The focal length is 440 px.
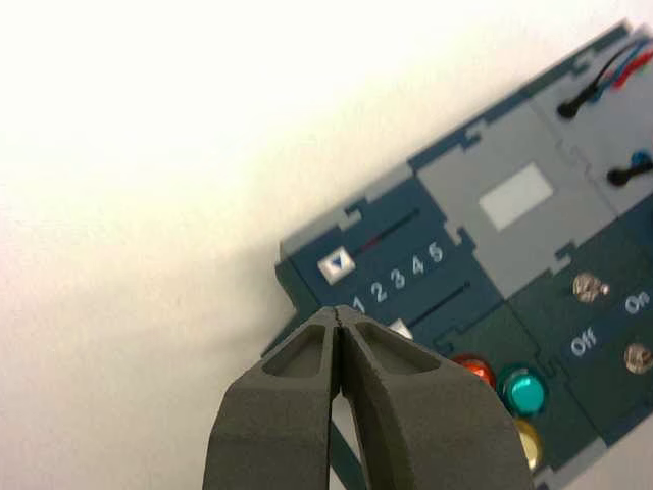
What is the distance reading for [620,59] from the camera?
320mm

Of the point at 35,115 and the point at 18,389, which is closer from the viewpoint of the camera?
the point at 18,389

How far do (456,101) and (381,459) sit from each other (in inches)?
14.34

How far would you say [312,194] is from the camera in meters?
0.37

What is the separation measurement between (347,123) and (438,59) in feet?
0.34

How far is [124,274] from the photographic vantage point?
347 millimetres

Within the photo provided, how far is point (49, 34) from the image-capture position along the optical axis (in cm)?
37.2

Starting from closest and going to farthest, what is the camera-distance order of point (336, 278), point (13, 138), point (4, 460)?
point (336, 278) < point (4, 460) < point (13, 138)

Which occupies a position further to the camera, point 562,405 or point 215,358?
point 215,358

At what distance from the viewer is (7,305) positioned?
0.33 metres

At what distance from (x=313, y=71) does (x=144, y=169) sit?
16.9cm

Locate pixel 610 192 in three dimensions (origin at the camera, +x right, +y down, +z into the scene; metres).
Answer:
(0.191, -0.035, 0.304)

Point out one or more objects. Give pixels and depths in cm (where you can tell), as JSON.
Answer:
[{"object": "top slider", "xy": [337, 266], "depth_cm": 27.3}, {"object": "twin cap", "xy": [401, 329]}]

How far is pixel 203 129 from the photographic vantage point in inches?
14.65

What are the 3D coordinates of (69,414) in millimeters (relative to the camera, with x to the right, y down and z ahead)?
(-196, 130, 325)

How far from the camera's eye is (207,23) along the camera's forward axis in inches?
15.27

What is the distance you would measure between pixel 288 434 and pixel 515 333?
246mm

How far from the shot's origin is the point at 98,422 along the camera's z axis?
1.072ft
